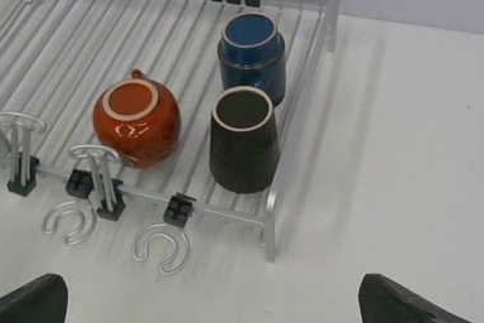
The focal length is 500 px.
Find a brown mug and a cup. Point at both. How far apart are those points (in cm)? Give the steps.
Brown mug: pixel (136, 116), depth ≈ 43.6 cm
Cup: pixel (245, 149), depth ≈ 40.8 cm
Gap across the image ≈ 10.0 cm
Depth gap = 43.6 - 40.8 = 2.8 cm
Straight-line distance = √(gap across the image² + depth gap²) = √(10.0² + 2.8²) = 10.4 cm
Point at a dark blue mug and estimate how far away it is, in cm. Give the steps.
Location: (251, 44)
Opposite edges: (219, 59), (285, 59)
Apparent span = 285 - 219 = 66 px
Physical span ≈ 6.1 cm
Depth = focal length × physical span / apparent span = 500 × 6.1 / 66 = 46.2 cm
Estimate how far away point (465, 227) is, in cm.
47.5
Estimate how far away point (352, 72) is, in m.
0.586
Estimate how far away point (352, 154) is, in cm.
52.7
